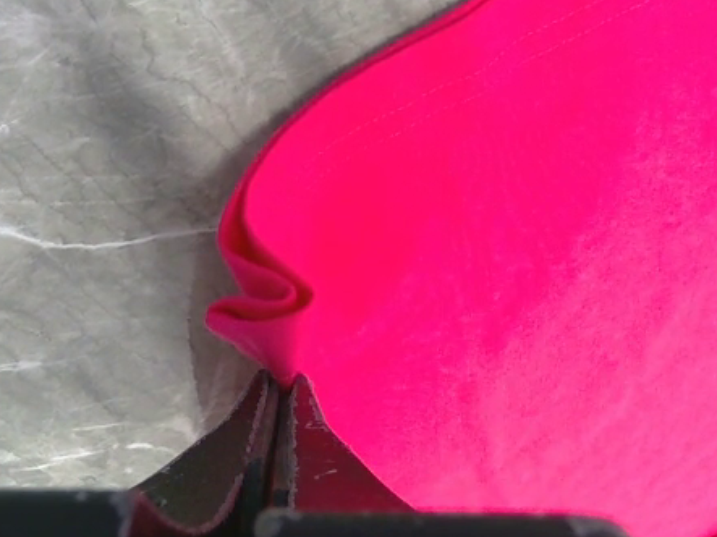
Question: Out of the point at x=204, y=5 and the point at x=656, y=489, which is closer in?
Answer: point at x=204, y=5

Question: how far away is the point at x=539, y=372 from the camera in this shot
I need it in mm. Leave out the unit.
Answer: 254

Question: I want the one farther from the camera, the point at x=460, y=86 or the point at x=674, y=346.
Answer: point at x=674, y=346

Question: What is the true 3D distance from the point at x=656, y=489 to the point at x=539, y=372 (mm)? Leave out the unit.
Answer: 170

